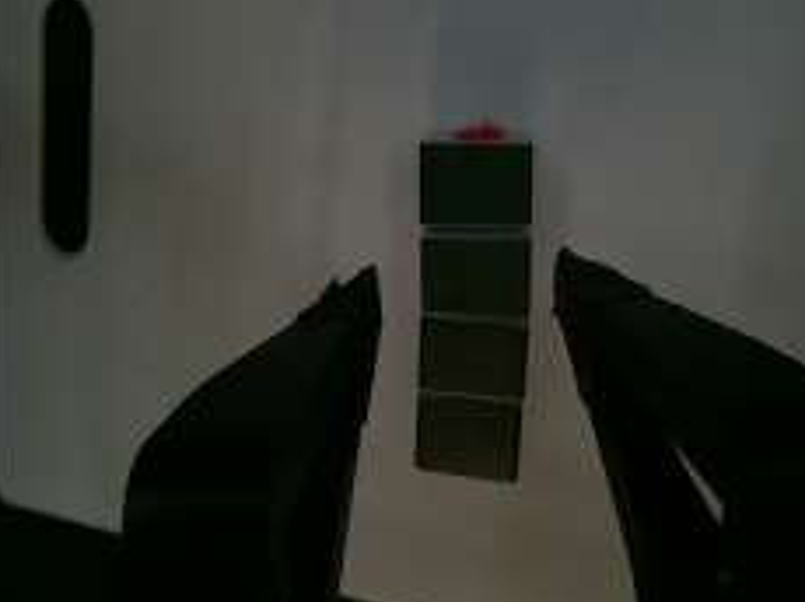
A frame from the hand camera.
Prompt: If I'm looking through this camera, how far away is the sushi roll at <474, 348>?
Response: I'd estimate 181 mm.

